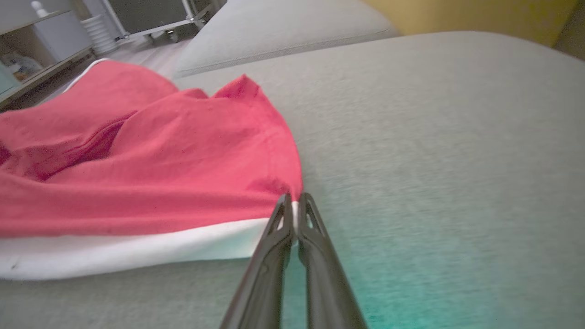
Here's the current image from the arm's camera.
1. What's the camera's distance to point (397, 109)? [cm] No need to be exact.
19 cm
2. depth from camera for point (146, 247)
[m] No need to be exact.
0.11 m
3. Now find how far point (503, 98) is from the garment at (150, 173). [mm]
273 mm
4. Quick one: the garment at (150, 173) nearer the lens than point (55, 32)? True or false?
True
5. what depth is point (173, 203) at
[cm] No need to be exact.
13 cm
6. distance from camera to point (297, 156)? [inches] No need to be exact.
5 in
